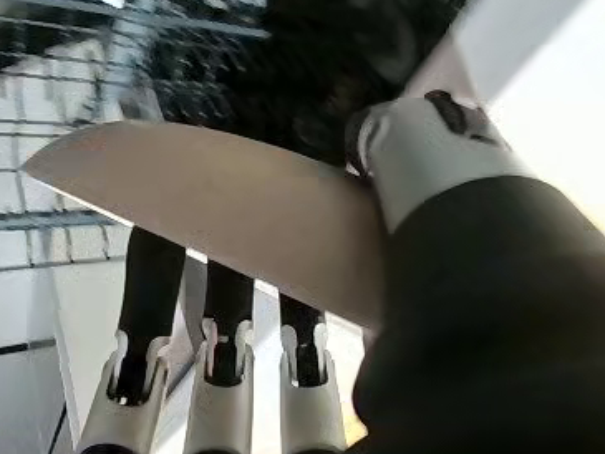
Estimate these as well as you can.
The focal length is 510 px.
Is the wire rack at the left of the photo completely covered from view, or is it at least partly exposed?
The wire rack is at least partly exposed.
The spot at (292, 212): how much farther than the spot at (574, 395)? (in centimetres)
4.6 centimeters
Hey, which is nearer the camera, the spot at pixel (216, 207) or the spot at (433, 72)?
The spot at pixel (216, 207)
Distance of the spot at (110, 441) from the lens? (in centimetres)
8.8 centimeters
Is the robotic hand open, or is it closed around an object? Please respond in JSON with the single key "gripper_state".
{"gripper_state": "closed"}
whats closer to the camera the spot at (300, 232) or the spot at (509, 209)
The spot at (509, 209)
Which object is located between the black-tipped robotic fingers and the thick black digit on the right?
A knife-like blade
